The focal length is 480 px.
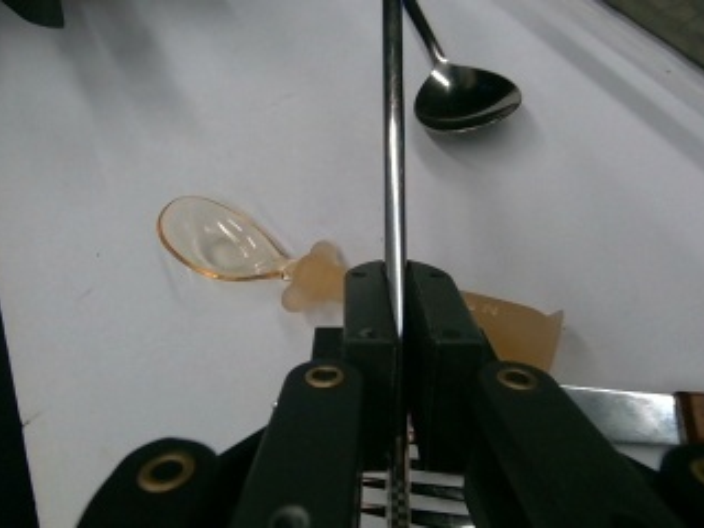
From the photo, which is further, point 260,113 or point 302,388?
point 260,113

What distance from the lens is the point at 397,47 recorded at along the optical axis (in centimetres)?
10.1

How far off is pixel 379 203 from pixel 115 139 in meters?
0.122

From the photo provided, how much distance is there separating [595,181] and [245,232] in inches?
4.78

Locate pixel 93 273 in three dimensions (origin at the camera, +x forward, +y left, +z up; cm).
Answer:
(17.3, 9.5, -0.4)

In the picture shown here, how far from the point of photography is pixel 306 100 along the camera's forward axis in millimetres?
198

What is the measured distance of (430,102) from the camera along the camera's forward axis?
0.579 ft

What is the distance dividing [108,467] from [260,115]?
14.0 cm

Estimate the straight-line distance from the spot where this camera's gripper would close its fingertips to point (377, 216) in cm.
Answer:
5.9

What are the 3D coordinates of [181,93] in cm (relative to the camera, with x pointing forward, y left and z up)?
(21.2, 7.6, 7.6)

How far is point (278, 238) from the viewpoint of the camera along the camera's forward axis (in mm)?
169

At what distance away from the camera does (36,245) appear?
18.4 centimetres

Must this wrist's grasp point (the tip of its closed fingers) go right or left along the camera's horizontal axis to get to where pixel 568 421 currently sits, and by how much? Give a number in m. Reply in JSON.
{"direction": "right", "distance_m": 0.020}

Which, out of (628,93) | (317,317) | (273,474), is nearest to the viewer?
(273,474)

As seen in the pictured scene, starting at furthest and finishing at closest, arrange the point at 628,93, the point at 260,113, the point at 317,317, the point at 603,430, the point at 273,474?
1. the point at 260,113
2. the point at 628,93
3. the point at 317,317
4. the point at 603,430
5. the point at 273,474

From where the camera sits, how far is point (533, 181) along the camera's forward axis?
6.48 inches

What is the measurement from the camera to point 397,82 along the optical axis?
97 mm

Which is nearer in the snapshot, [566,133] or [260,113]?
[566,133]

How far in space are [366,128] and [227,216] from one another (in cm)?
6.3

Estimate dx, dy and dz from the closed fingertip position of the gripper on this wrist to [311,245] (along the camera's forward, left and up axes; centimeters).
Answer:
(5.3, 2.1, 1.3)

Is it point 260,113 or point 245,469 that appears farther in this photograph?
point 260,113

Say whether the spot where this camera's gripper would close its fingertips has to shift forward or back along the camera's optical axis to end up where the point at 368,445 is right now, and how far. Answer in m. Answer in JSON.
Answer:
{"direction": "back", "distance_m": 0.036}

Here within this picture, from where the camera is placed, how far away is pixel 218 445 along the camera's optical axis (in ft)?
0.451

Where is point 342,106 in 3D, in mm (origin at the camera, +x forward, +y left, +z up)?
(194, 4, 64)

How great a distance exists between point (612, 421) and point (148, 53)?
9.59 inches

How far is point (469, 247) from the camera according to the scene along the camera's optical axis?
0.156 metres

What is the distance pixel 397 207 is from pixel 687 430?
0.311ft
